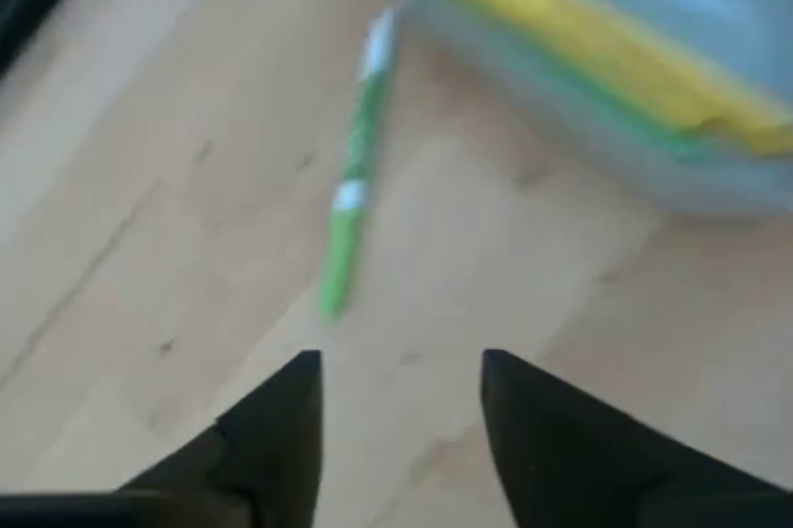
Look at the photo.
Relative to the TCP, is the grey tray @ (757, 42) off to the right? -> Yes.
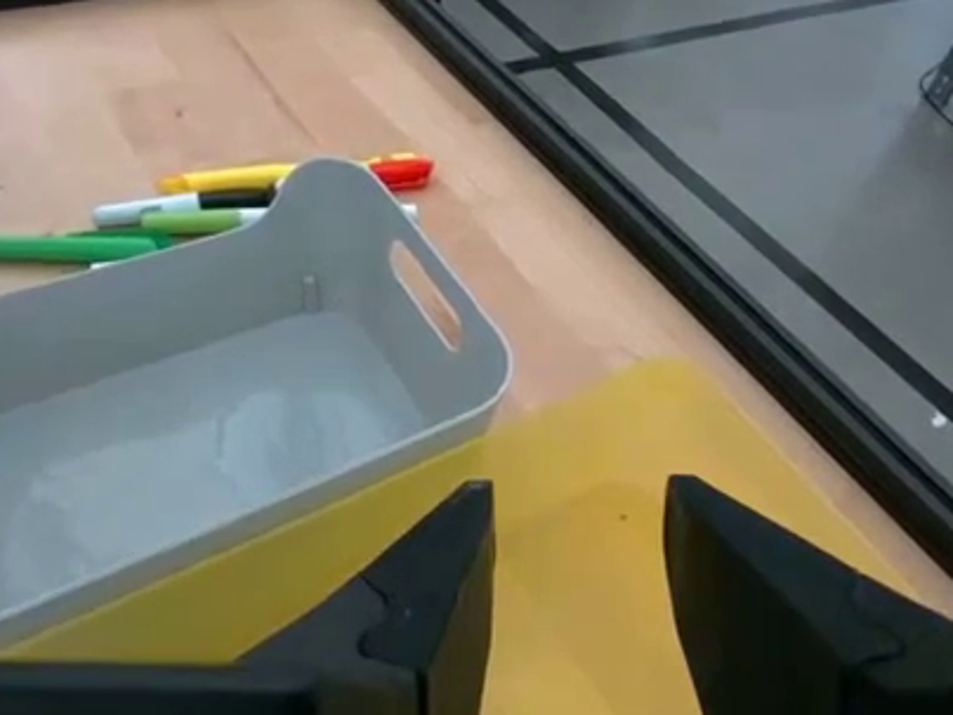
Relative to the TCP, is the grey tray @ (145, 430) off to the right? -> No.
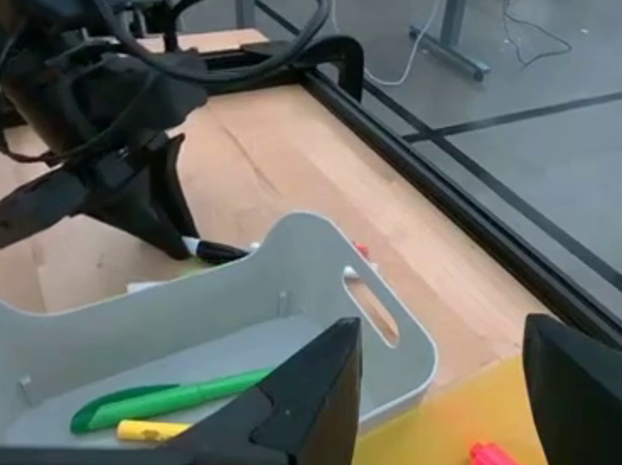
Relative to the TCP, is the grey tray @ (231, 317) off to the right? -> No.
